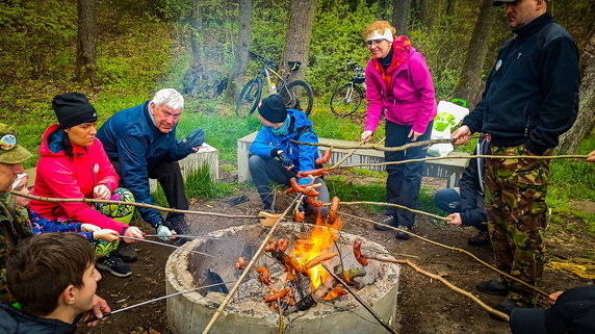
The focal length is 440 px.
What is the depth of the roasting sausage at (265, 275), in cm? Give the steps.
Edge pixels: (261, 266), (266, 285)
Physical size ≈ 13.3 cm
Size in pixels = sqrt((266 - 261)^2 + (285 - 266)^2) = 20 px
Distance = focal length * physical size / size in pixels = 440 * 13.3 / 20 = 292.6 cm
